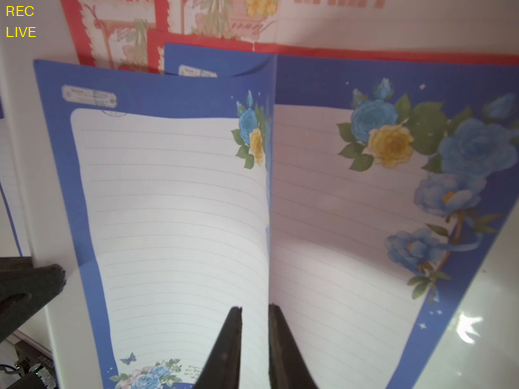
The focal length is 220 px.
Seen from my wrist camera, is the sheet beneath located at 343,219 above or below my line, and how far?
2.5 cm up
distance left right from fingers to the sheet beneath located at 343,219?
4.5 cm right
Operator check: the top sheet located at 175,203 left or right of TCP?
Left
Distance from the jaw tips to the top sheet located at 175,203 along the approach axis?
6.3 cm
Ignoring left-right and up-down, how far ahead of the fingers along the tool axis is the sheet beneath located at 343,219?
3.6 cm
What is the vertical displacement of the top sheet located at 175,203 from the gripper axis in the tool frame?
1.9 cm up
